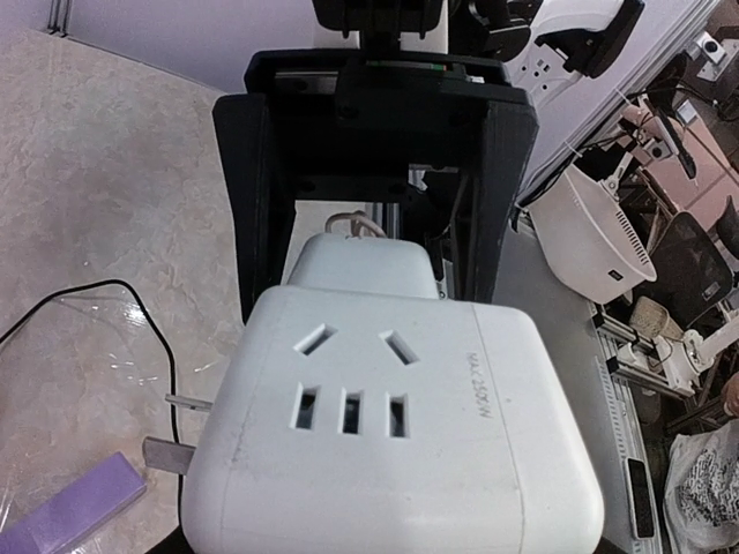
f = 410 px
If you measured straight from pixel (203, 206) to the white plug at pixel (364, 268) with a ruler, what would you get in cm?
41.3
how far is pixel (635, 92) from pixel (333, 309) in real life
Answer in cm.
82.5
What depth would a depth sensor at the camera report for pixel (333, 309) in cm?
7.5
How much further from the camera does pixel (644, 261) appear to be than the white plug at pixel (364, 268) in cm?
71.6
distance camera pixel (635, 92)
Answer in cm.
61.1
